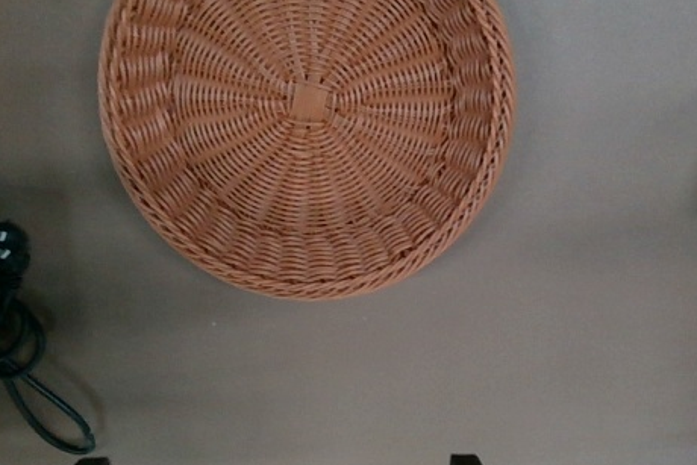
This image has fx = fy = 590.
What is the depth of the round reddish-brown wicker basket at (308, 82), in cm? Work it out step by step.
True size ≈ 28.7 cm
Opposite edges: (99, 85), (511, 85)
Size in pixels = 511 - 99 = 412 px
Depth = focal length × true size / size in pixels = 590 × 28.7 / 412 = 41.1 cm
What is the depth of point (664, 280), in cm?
52.5
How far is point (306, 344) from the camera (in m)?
0.535
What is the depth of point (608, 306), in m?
0.532
